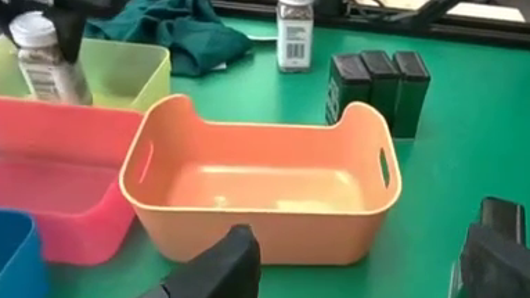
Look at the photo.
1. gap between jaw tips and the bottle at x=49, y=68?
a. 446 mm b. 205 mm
a.
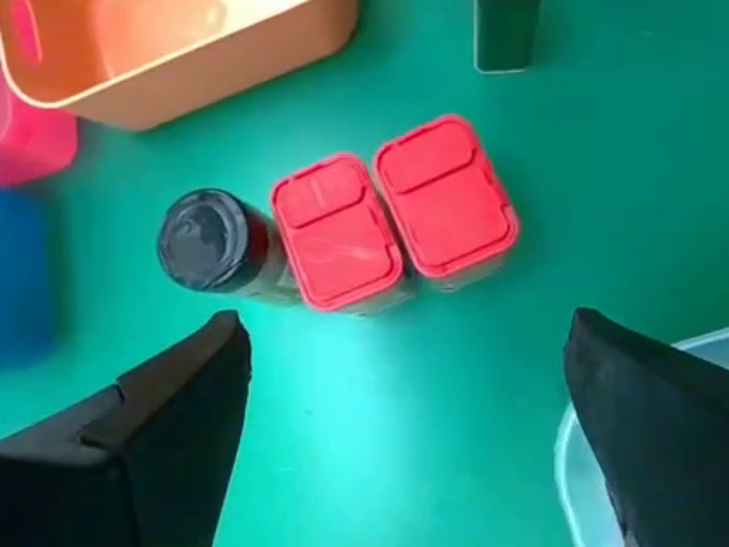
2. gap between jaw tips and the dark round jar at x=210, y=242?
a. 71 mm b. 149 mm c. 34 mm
b.
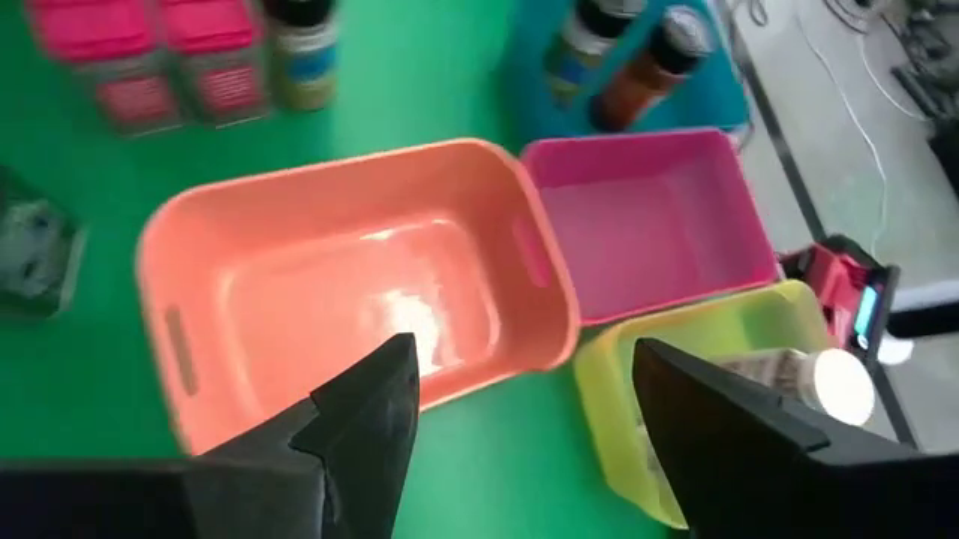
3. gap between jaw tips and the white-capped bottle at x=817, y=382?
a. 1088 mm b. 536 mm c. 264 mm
c.
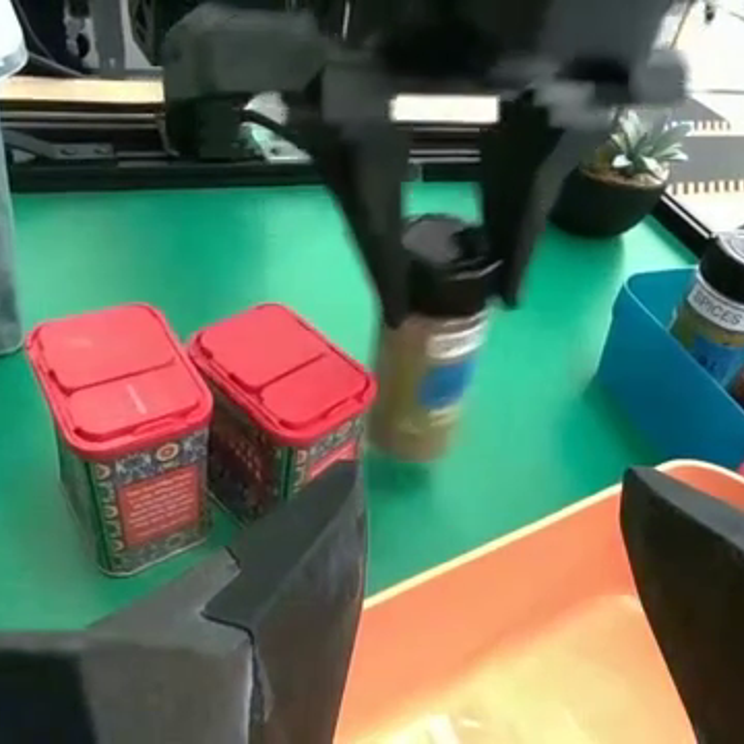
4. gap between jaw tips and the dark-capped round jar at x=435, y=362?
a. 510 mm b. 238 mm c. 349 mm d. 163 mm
d.
